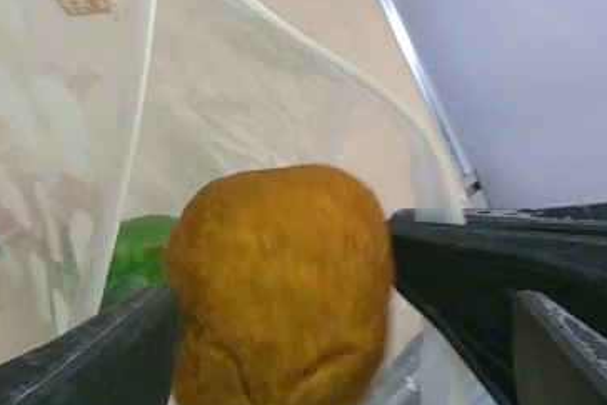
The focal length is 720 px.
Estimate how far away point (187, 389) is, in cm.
14.9
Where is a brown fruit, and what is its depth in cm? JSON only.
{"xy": [279, 260], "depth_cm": 14.9}
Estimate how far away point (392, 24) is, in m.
0.61
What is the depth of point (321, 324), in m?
0.15
